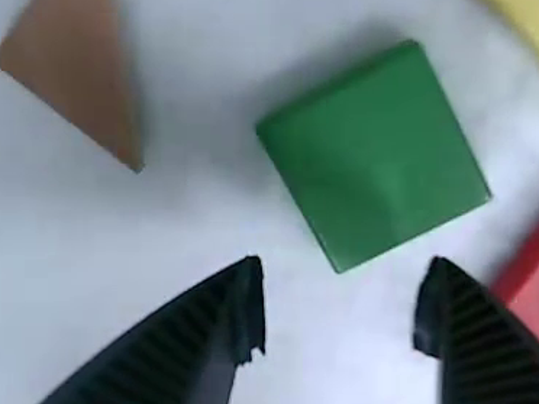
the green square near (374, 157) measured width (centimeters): 3.6
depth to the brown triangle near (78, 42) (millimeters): 119
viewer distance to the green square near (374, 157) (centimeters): 12.8
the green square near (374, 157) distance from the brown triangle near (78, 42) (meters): 0.059
